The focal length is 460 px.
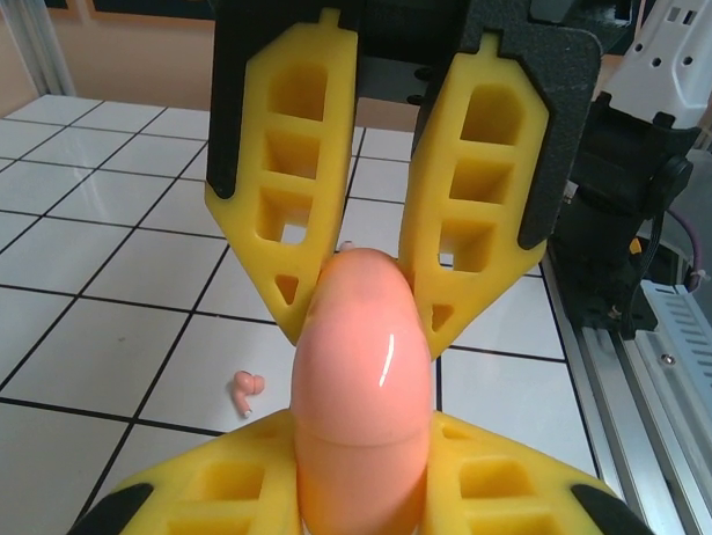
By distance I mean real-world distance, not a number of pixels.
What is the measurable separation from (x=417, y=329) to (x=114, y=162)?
1.904 feet

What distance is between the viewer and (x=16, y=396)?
30.3 centimetres

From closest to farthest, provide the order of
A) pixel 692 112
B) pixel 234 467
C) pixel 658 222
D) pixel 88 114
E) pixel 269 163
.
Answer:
pixel 234 467
pixel 269 163
pixel 692 112
pixel 658 222
pixel 88 114

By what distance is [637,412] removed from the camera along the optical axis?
322 mm

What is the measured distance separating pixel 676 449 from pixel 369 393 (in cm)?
33.7

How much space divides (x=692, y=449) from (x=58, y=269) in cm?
51.1

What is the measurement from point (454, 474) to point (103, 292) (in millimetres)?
391

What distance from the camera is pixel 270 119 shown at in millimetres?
85

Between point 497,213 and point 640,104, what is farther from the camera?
point 640,104

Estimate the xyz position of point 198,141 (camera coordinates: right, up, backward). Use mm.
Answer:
(-208, 166, -600)

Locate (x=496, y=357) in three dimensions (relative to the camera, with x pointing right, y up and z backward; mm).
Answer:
(108, -69, -355)

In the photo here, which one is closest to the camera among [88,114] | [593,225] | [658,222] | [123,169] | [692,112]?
[692,112]

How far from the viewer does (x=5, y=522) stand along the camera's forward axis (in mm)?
246

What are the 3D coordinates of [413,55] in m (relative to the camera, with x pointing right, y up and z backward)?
(0.015, 0.055, -0.118)

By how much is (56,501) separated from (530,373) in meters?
0.319

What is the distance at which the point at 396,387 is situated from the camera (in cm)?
6.2

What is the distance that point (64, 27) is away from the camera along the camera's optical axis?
2.274 feet

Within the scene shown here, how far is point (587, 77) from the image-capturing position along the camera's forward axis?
8.3cm

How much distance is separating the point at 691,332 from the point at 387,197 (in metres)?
0.313

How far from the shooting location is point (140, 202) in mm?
489

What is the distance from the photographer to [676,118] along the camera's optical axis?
0.322m

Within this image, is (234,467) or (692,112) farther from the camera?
(692,112)
